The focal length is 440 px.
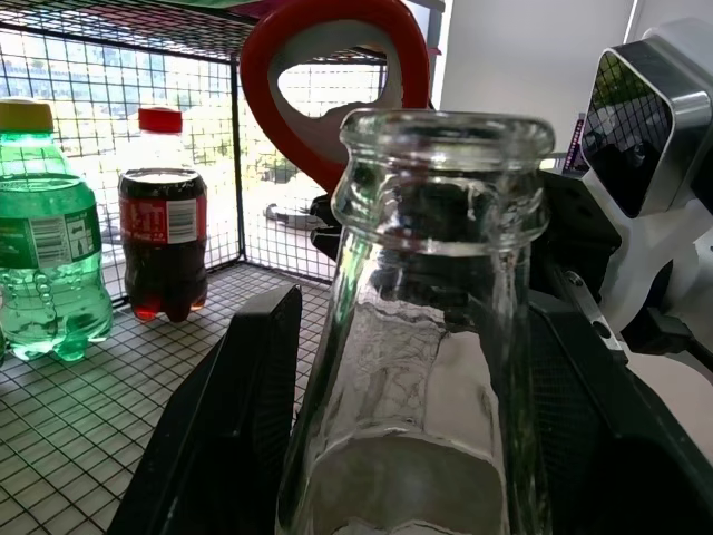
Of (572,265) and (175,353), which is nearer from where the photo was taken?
(572,265)

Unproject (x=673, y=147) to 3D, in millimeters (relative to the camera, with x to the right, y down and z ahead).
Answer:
(83, -31, 114)

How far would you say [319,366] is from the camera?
2.93 inches

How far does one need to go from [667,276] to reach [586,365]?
0.418ft

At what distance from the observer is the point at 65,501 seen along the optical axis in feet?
0.632

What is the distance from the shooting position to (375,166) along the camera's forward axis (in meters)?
0.070

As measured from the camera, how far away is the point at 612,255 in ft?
0.482

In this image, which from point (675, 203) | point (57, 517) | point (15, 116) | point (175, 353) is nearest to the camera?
point (675, 203)

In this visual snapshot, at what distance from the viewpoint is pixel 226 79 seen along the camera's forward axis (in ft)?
1.393

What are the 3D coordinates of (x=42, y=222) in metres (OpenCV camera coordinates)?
(-0.183, -0.025, 0.253)

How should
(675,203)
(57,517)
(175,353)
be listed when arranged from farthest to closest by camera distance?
(175,353), (57,517), (675,203)

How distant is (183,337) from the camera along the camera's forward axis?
0.335 metres

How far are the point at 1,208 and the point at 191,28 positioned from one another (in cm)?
15.7

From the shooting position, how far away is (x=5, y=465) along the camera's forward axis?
0.207 m

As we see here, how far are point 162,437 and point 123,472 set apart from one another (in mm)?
187

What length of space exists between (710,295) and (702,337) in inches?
0.70

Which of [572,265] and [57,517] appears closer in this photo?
[572,265]

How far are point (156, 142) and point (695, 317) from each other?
0.328m

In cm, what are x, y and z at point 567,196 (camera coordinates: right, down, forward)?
(7.3, -2.4, 15.2)

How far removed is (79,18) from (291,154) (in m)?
0.258

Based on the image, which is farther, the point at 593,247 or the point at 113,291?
the point at 113,291

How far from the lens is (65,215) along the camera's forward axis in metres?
0.261

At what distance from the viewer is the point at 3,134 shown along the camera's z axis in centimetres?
24.9
